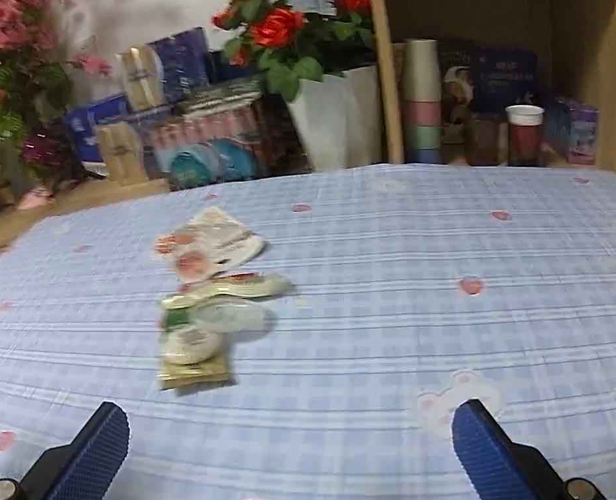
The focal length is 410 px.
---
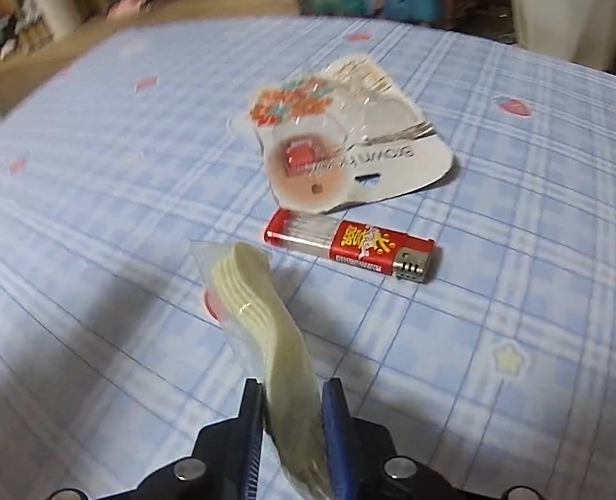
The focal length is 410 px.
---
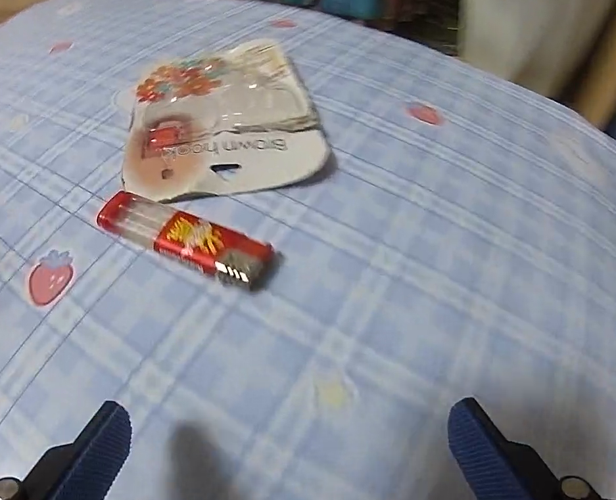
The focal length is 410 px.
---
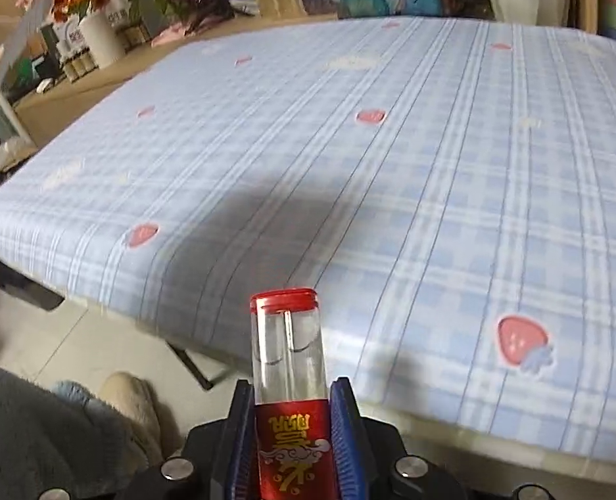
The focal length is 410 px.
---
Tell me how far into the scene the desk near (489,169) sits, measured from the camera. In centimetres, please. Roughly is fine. 25 centimeters from the camera.
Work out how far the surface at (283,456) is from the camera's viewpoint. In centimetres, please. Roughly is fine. That's 10 centimeters.
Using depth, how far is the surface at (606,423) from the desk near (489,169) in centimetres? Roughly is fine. Best guess: 18 centimeters.
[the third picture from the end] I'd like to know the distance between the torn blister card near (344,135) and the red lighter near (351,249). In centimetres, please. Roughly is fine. The distance is about 9 centimeters.
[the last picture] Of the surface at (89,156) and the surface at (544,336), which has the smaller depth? Going with the surface at (544,336).
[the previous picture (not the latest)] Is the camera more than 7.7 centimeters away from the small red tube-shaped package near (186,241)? yes
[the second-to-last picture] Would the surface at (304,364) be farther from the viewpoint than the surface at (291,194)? no
